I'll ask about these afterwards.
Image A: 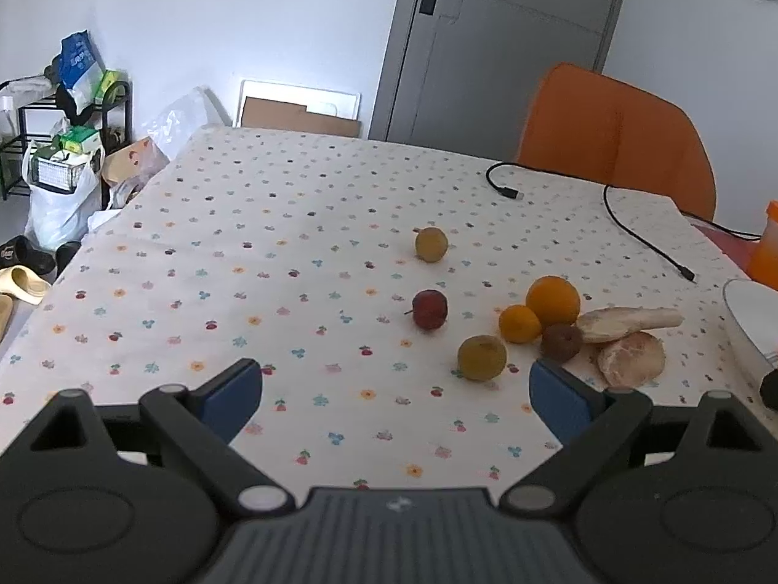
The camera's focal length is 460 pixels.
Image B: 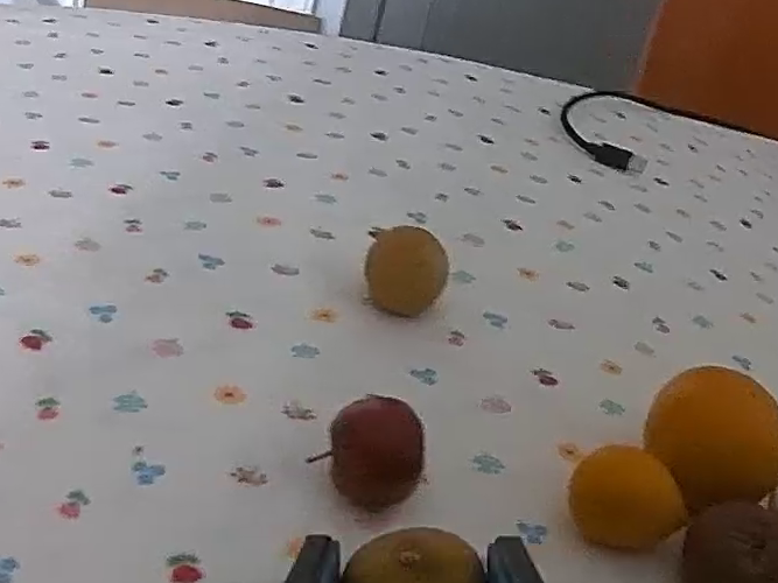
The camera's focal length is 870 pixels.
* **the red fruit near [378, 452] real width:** 21 mm.
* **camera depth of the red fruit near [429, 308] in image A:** 269 mm.
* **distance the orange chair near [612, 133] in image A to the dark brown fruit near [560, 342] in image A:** 679 mm.
